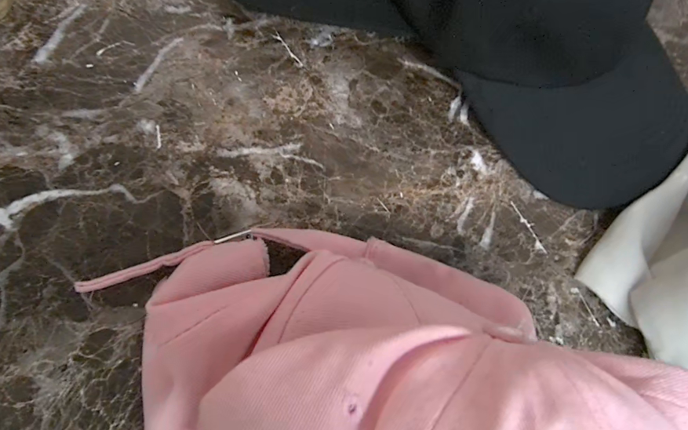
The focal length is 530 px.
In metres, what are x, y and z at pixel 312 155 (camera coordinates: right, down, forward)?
(-0.019, -0.033, 0.299)

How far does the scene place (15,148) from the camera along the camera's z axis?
25.1 cm

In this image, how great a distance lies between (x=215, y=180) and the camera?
0.278 m

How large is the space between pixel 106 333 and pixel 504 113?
246 mm

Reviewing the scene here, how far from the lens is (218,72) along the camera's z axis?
0.293m

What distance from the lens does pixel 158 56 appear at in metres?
0.285

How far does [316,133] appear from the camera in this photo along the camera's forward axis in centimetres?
30.3

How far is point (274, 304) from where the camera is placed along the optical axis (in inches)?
8.69

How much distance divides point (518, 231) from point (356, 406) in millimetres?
199

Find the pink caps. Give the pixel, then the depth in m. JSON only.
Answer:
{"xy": [374, 409], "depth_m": 0.164}

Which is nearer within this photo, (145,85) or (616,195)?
(145,85)

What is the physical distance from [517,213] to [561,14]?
0.369ft

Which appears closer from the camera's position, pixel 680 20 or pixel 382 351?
pixel 382 351

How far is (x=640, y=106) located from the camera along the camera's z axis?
35.1cm

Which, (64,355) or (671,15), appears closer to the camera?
(64,355)

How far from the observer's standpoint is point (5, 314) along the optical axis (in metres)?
0.234

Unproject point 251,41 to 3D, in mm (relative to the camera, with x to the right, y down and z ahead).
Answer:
(-56, -98, 304)

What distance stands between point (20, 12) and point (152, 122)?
0.093 metres
